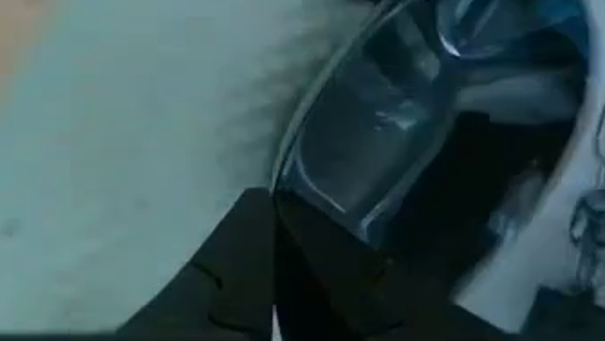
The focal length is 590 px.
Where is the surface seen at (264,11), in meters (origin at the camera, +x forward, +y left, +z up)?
(0.224, 0.015, 0.062)

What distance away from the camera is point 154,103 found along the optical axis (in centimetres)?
19.9

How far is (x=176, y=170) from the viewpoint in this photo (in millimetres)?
210

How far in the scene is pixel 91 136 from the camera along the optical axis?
0.185m

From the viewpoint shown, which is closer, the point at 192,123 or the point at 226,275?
the point at 226,275

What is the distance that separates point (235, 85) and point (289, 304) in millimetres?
144

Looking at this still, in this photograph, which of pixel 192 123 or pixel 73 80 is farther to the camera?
pixel 192 123

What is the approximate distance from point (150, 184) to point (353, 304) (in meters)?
0.149

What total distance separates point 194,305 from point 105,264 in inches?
5.78

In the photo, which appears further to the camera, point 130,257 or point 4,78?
point 4,78

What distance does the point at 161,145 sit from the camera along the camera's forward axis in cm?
20.4

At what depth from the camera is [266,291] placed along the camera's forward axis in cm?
6.9

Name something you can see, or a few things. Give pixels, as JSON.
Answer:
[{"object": "glossy black plate", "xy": [430, 94]}]

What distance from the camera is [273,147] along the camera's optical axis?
0.240 m

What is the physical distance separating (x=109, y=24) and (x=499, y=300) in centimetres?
249.3

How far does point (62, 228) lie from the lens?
0.185m

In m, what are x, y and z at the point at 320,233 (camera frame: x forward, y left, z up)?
(0.088, -0.002, -0.009)

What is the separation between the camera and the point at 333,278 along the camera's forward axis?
0.241 ft
